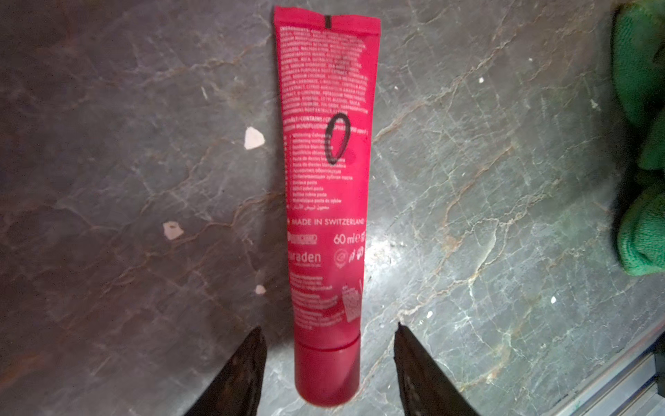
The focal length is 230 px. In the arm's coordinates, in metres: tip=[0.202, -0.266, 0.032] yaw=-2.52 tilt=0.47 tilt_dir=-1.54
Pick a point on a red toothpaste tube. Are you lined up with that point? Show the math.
Red toothpaste tube: at (325, 216)
Spot straight below the gripper: (330, 338)
Error right in the image ~ -0.002 m
Error up in the image ~ 0.047 m
Image right, in the arm's axes = (cos(yaw), sin(yaw)) = (cos(-2.52), sin(-2.52)) = (-0.813, -0.582)
Image up, in the arm's axes = (-sin(yaw), cos(yaw)) = (0.582, -0.813)
Move = error right * image right + error up * image up = -0.002 * (-0.813, -0.582) + 0.047 * (0.582, -0.813) = (0.029, -0.037) m
Target = tip + move = (0.202, -0.266) + (0.029, -0.037) = (0.231, -0.303) m
Distance to move = sqrt(0.029**2 + (-0.037)**2) = 0.047 m
Lined up (within 0.02 m)? 0.047 >= 0.02, so no
